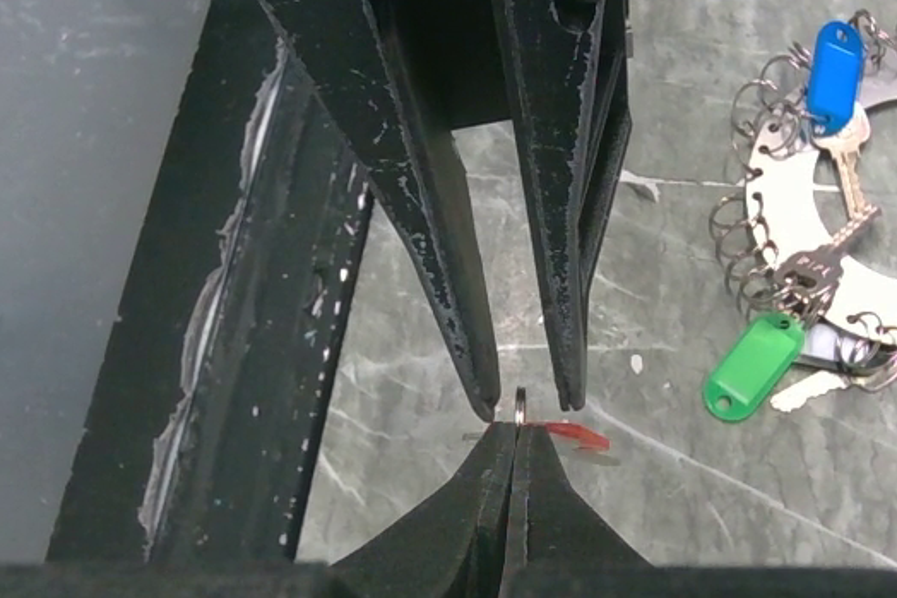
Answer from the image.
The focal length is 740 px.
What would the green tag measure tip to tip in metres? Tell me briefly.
around 0.050 meters
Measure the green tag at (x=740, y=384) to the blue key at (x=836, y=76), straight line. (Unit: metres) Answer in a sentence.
It comes to 0.136 meters.
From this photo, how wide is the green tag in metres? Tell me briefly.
Best guess: 0.021 meters.
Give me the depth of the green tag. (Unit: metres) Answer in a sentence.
The depth is 0.295 meters.
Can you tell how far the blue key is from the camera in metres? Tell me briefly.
0.309 meters from the camera.
